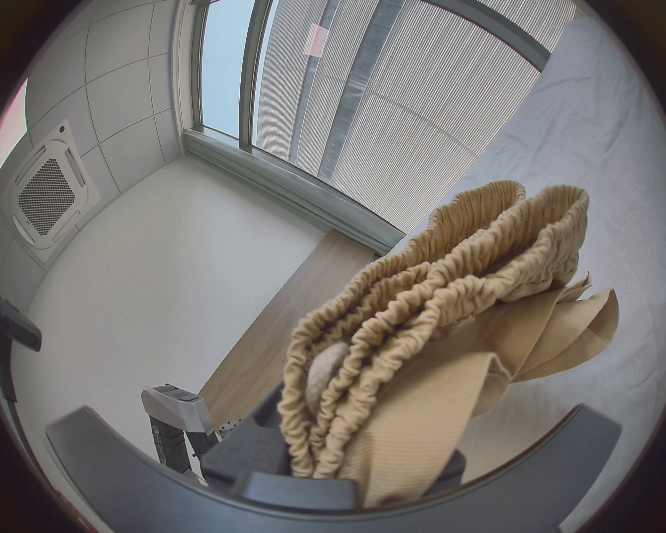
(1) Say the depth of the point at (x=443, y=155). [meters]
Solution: I'd estimate 0.789 m.
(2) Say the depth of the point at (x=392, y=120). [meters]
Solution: I'd estimate 0.806 m.
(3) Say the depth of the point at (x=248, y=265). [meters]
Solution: I'd estimate 1.136 m.
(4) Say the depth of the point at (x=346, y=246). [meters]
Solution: I'd estimate 1.355 m.
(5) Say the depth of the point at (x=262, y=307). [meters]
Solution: I'd estimate 1.017 m.
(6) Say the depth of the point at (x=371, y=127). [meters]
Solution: I'd estimate 0.894 m.
